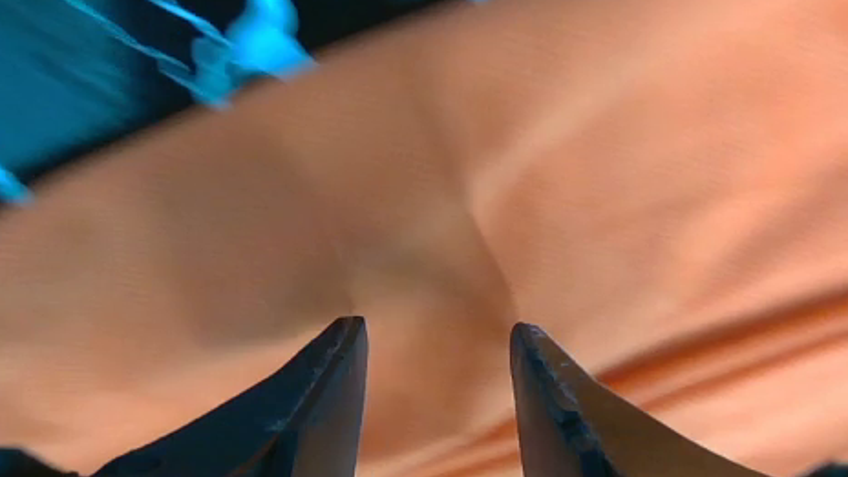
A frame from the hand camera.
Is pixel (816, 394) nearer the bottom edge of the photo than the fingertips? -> Yes.
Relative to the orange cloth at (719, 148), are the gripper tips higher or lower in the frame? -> The gripper tips are lower in the frame.
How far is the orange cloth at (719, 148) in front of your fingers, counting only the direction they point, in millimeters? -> It's 27 mm.
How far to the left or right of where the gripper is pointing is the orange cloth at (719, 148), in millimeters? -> Should be 58 mm to the right.
